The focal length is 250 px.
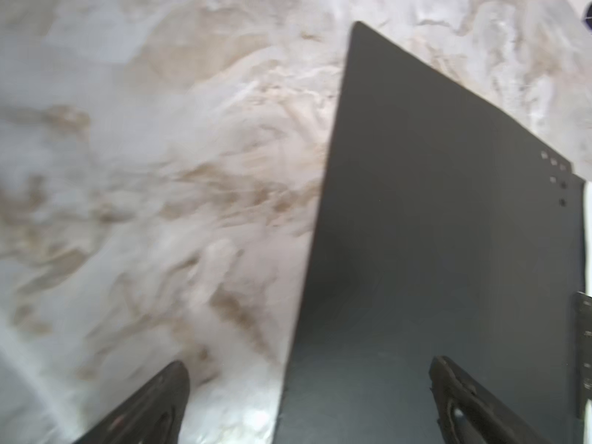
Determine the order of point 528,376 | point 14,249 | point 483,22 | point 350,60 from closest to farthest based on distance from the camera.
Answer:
point 14,249, point 350,60, point 528,376, point 483,22

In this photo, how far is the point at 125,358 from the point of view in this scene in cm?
9.1

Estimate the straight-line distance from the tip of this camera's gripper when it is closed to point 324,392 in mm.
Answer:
30

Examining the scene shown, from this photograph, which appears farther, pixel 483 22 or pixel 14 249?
pixel 483 22

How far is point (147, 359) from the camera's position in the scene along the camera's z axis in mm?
94

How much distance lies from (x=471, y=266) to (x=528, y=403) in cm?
11.0

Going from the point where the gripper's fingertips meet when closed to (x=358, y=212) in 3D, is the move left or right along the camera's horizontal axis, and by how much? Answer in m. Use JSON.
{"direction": "right", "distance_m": 0.030}

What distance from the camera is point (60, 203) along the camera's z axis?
0.296 ft

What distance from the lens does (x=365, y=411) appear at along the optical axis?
118 millimetres

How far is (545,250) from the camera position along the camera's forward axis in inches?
7.77

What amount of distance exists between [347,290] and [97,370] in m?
0.103

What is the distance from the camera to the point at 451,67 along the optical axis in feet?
0.588

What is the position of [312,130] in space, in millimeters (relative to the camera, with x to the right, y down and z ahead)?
(9, -44, 131)

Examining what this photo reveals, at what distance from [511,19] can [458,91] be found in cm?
11.2

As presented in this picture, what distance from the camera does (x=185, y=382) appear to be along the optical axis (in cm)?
9.1

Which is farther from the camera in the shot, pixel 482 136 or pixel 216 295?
pixel 482 136

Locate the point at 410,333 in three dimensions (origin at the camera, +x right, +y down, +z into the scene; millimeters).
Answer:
(65, 59, 134)

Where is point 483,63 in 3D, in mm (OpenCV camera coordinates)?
(149, -117, 195)

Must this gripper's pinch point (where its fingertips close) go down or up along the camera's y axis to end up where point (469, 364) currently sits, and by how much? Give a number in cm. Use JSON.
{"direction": "down", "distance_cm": 3.0}

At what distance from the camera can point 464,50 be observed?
187 mm

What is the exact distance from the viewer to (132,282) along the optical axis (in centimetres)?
9.5

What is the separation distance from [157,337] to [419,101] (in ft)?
0.612

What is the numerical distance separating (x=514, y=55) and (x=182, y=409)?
33.0 cm

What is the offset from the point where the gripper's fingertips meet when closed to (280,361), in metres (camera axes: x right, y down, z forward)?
(-0.011, 0.004, 0.020)

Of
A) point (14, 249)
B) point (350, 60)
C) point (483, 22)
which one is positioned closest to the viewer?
point (14, 249)

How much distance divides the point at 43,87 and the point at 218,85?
0.193 feet

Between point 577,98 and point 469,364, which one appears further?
point 577,98
